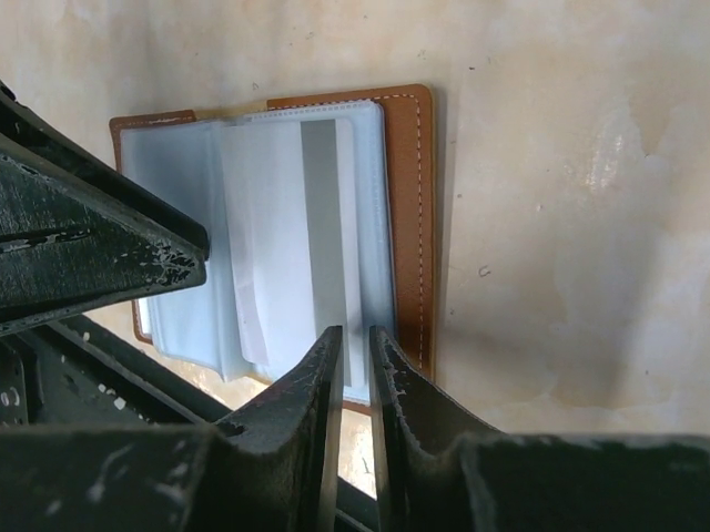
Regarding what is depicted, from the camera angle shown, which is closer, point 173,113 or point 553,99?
point 553,99

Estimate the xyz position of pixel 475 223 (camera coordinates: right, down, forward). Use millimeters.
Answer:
(33, -12, 131)

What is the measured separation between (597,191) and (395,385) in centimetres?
6.7

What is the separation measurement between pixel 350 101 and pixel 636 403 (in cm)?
11.1

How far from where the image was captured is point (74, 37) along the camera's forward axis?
23.1 cm

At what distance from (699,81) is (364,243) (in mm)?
89

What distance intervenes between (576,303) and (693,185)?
0.121ft

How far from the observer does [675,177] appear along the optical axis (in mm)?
102

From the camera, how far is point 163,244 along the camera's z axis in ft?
0.498

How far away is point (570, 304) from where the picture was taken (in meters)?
0.120

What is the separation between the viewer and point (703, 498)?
0.030 metres

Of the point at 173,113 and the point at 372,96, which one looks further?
the point at 173,113

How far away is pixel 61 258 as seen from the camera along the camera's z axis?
14.4 cm

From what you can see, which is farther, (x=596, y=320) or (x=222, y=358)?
(x=222, y=358)

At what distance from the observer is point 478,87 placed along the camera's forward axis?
0.124 m

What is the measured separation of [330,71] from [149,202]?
0.078 meters

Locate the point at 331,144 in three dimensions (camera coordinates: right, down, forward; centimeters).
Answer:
(-0.7, -3.6, 14.3)

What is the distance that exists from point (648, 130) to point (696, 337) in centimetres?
4.8

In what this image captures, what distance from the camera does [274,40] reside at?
0.527 ft

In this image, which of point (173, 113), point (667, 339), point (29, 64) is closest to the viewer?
point (667, 339)

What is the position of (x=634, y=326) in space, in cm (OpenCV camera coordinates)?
(6.7, 1.4, 11.2)

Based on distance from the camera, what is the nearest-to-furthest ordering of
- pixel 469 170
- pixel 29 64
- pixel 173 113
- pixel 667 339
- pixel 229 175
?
1. pixel 667 339
2. pixel 469 170
3. pixel 229 175
4. pixel 173 113
5. pixel 29 64

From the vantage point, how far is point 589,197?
11.3 cm
